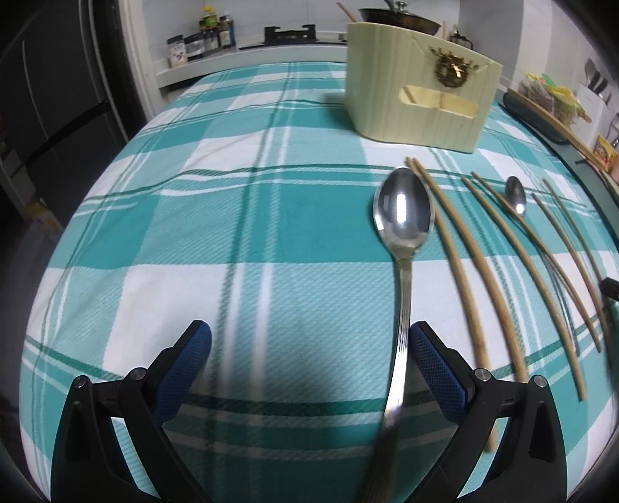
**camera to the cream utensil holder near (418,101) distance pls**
Roughly 175 millimeters

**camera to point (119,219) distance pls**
Roughly 163 millimeters

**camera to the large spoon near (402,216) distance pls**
Roughly 140 millimeters

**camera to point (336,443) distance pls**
Roughly 80 millimeters

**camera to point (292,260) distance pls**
Roughly 136 millimeters

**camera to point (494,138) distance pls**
Roughly 261 millimeters

